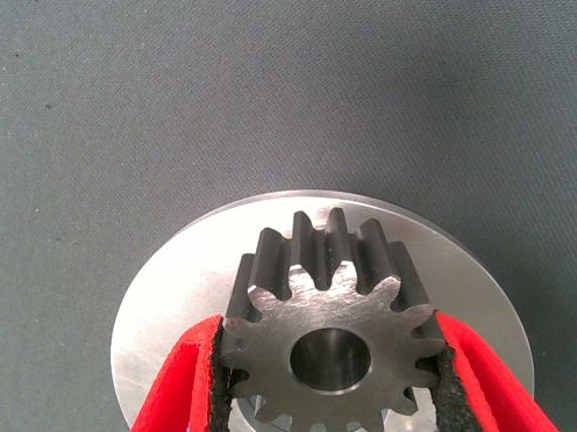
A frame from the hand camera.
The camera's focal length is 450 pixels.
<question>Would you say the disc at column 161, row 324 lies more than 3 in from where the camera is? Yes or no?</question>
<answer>yes</answer>
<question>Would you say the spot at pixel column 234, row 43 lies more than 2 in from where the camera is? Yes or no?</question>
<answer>yes</answer>
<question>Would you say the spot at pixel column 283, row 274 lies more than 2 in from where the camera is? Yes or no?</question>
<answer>yes</answer>
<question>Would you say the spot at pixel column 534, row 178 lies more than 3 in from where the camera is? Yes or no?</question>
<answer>yes</answer>
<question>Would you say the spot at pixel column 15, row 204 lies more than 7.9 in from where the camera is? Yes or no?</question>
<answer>no</answer>
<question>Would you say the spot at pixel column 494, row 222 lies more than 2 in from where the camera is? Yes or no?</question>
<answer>yes</answer>
